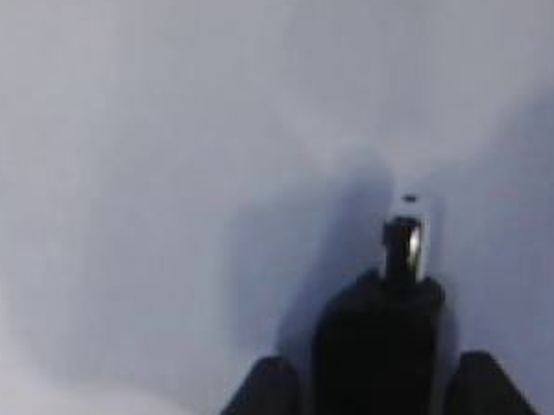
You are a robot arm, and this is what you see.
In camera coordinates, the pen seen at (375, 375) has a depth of 4.4 in.
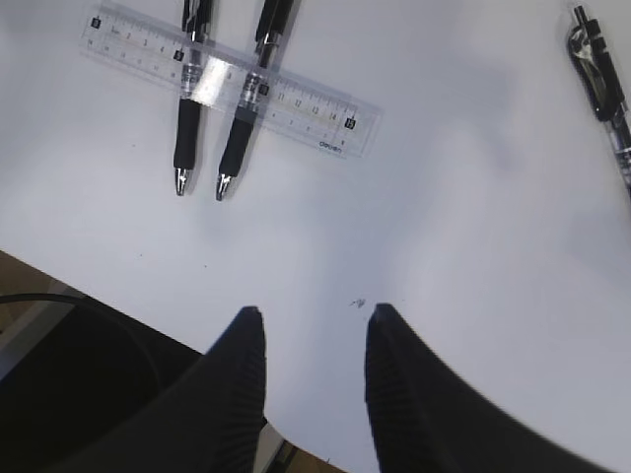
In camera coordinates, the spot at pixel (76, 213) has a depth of 11.7 in.
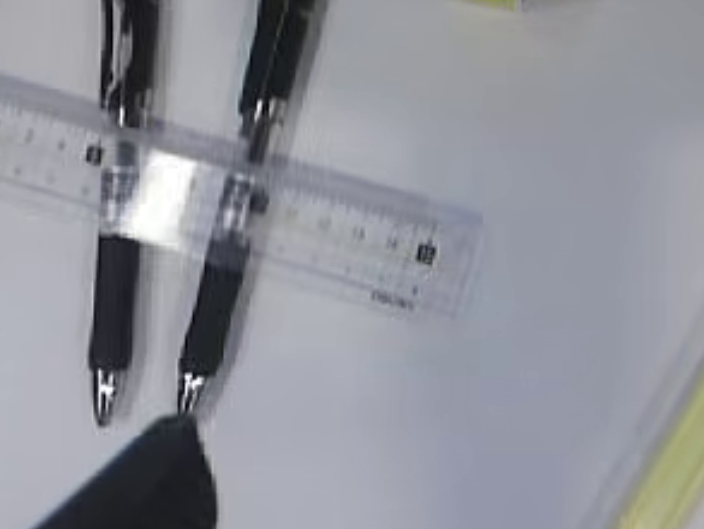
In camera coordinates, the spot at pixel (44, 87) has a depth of 14.3 in.
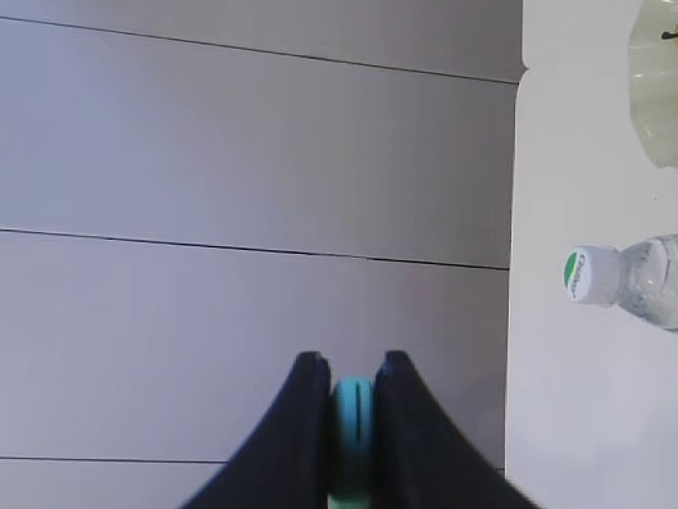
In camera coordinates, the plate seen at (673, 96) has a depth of 20.0 in.
